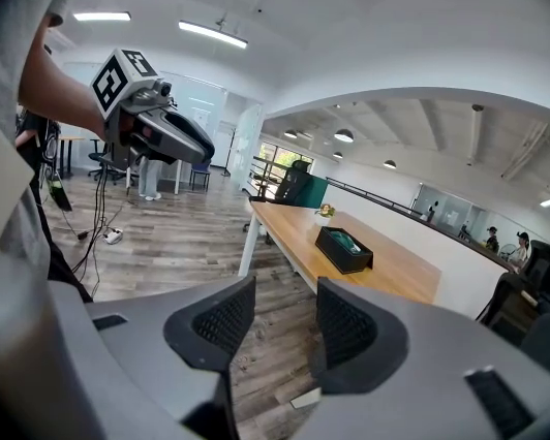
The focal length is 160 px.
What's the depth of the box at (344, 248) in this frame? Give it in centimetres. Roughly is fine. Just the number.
54

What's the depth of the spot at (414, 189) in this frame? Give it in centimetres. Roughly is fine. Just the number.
484

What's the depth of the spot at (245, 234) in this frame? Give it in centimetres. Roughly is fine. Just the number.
214

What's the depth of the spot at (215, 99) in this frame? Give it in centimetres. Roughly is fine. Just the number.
293

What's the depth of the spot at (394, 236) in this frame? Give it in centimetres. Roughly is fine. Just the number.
108

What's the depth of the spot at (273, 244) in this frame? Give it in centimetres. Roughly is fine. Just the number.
211

